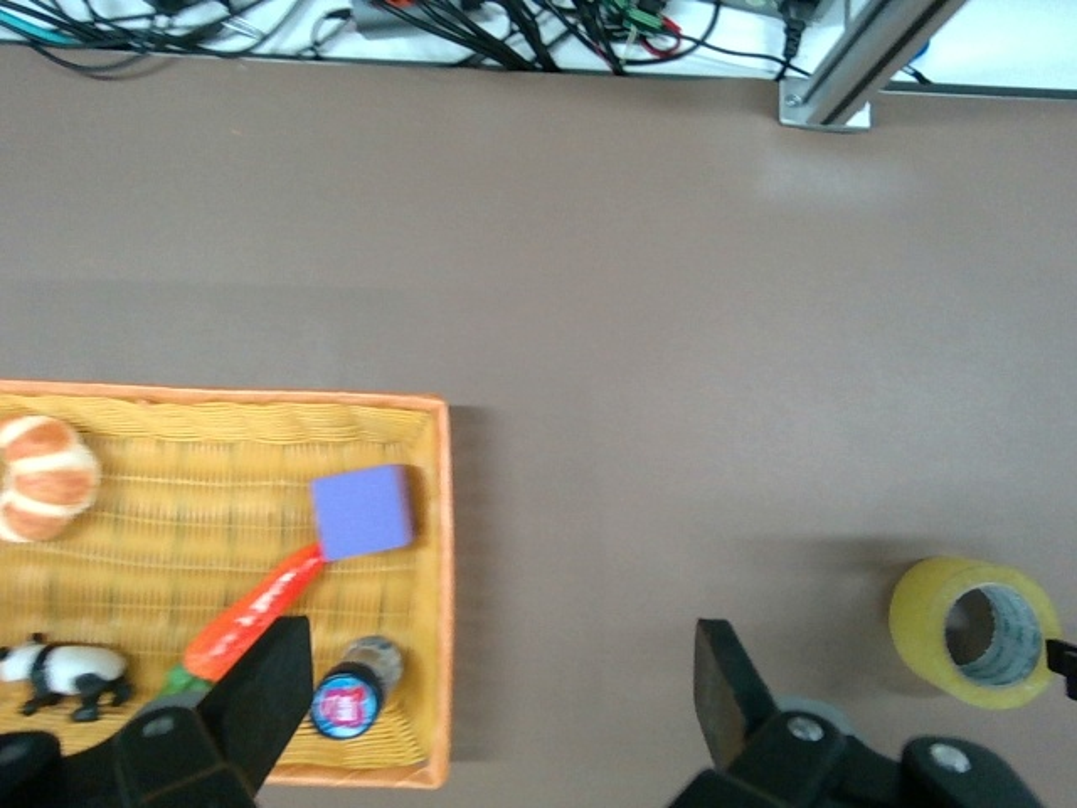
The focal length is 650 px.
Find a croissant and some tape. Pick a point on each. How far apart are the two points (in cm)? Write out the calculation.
Croissant: at (54, 475), depth ≈ 48.6 cm
Tape: at (1007, 674), depth ≈ 51.1 cm
Offset across the image ≈ 75.2 cm
Depth offset = 51.1 - 48.6 = 2.5 cm
Straight-line distance = sqrt(offset across the image^2 + depth offset^2) = sqrt(75.2^2 + 2.5^2) = 75.2 cm
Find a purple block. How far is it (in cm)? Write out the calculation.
Pixel: (360, 505)
Edge pixels: (317, 521), (408, 503)
Apparent span = sqrt((408 - 317)^2 + (521 - 503)^2) = 93 px
Physical span ≈ 6.6 cm
Depth = focal length * physical span / apparent span = 650 * 6.6 / 93 = 46.1 cm
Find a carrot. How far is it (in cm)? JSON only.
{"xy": [219, 647], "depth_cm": 48.8}
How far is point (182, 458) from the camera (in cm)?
53.5
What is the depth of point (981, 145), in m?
0.583
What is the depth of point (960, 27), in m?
0.589
